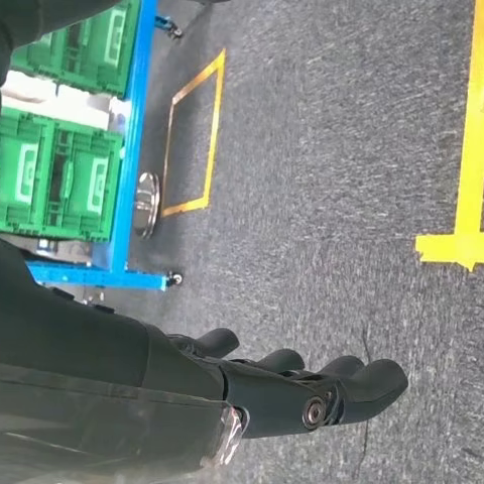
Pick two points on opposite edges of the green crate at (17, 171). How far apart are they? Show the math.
Physical span ~ 27.1 cm
Edges: (8, 231), (24, 112)
Span in pixels = sqrt((24 - 8)**2 + (231 - 112)**2) = 120 px
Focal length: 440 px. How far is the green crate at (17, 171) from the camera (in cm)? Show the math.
Depth = focal length * physical span / span in pixels = 440 * 27.1 / 120 = 99.4 cm
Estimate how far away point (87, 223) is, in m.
1.066
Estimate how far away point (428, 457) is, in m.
0.457
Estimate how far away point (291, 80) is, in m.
0.770
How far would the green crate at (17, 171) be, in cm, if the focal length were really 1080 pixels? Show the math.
Depth = focal length * physical span / span in pixels = 1080 * 27.1 / 120 = 243.9 cm
